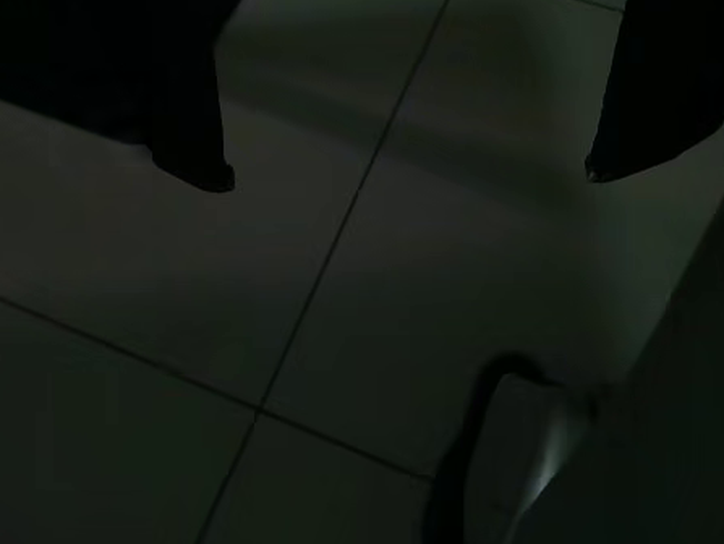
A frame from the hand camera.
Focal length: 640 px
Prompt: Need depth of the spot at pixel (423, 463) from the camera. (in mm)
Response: ~556 mm

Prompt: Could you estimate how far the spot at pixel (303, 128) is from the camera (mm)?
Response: ~683 mm

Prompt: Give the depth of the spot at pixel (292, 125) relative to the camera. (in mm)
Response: ~684 mm

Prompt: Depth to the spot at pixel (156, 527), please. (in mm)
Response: ~547 mm

